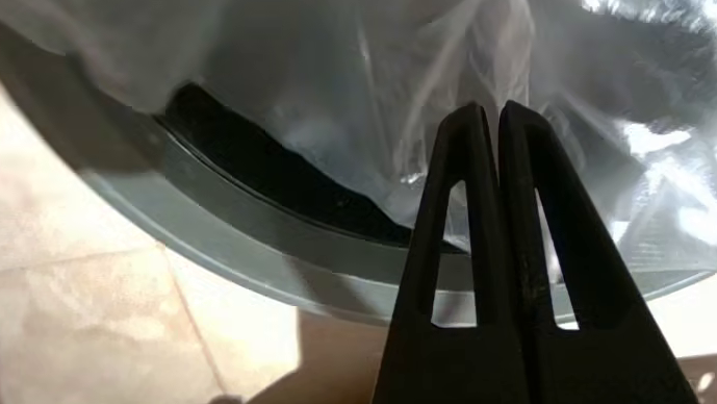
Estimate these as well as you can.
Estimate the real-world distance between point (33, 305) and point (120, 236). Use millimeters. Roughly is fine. 105
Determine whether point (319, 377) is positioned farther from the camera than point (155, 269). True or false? true
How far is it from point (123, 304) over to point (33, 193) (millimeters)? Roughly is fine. 128
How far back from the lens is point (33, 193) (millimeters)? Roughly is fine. 538
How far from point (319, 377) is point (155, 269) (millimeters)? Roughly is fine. 204
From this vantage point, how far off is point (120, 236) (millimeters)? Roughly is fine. 570
